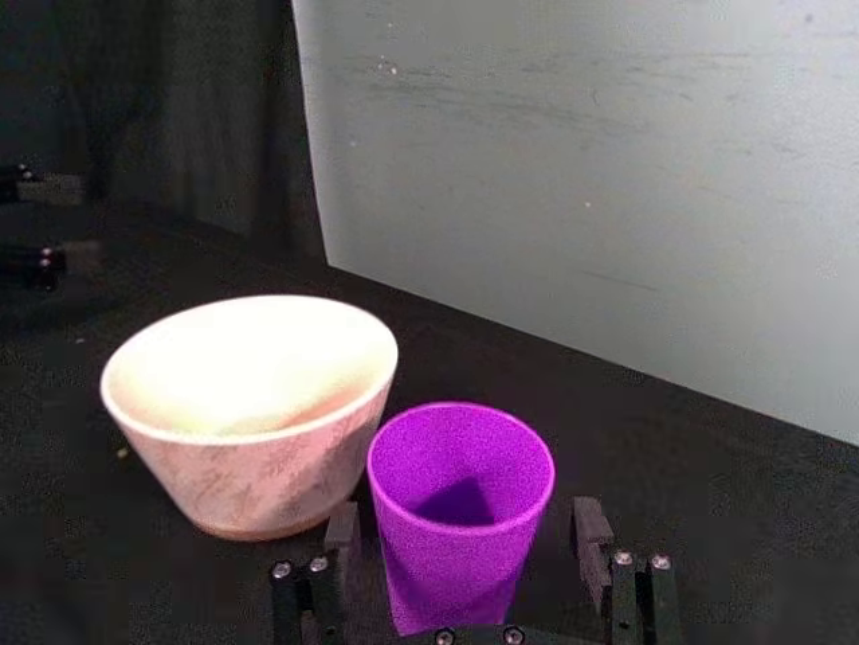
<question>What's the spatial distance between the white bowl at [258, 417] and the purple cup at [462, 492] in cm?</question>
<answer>It's about 14.8 cm.</answer>
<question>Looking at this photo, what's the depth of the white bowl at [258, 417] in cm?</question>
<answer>31.2 cm.</answer>
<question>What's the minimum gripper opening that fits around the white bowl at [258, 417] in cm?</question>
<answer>10.6 cm</answer>
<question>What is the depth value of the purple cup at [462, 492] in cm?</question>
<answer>22.0 cm, roughly.</answer>
